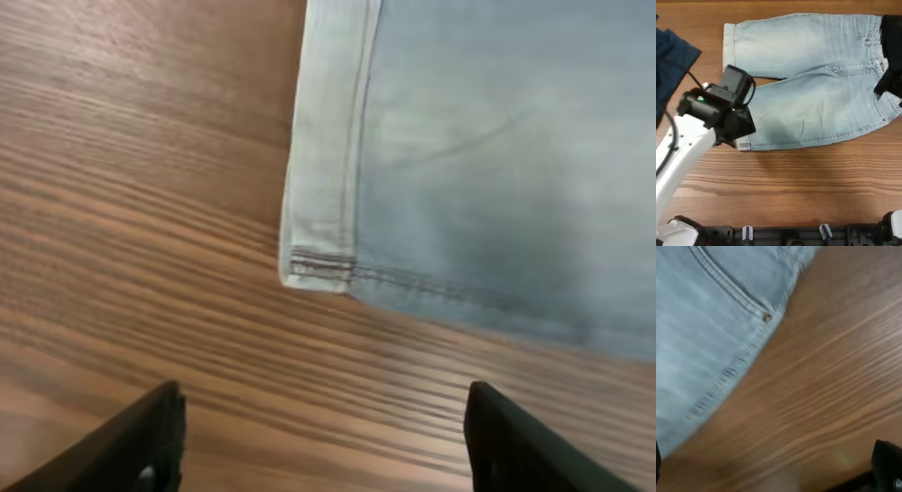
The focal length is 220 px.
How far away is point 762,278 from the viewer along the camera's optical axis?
0.703 feet

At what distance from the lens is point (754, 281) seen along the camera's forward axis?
0.215 meters

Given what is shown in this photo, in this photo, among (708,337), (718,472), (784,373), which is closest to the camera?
(708,337)

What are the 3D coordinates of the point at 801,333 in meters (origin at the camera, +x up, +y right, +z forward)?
(0.039, 0.024, 0.242)

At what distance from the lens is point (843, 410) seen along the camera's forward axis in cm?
29.4

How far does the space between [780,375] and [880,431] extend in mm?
169

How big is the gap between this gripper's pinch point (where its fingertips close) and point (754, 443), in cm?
22.6

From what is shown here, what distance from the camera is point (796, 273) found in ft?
0.705

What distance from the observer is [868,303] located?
234 millimetres

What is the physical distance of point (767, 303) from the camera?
0.225 m

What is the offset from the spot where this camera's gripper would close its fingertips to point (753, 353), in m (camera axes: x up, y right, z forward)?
(0.052, -0.025, 0.153)

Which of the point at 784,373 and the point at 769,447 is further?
the point at 769,447

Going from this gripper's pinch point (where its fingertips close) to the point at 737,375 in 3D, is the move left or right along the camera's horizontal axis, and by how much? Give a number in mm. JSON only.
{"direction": "left", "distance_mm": 45}

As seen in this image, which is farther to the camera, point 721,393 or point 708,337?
point 721,393

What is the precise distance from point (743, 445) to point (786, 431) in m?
0.064

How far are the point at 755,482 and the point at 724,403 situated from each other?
15.2 centimetres

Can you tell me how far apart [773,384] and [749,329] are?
74mm

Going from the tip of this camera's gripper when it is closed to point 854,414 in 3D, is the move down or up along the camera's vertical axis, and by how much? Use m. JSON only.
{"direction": "down", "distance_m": 0.026}

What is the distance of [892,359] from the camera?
266mm

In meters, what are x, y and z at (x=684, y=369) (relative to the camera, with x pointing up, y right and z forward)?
(0.000, -0.109, 0.250)

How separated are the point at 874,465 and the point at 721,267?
201 mm

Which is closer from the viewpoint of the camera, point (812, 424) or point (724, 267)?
point (724, 267)

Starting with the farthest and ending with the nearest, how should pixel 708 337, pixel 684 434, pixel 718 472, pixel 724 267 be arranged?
pixel 718 472, pixel 684 434, pixel 708 337, pixel 724 267

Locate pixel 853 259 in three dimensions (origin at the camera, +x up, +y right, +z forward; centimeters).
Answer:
(10.5, 7.2, 21.4)

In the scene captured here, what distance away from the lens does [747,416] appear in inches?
11.25

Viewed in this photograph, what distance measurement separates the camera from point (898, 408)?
30.0cm

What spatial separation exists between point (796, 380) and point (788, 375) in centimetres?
1.3
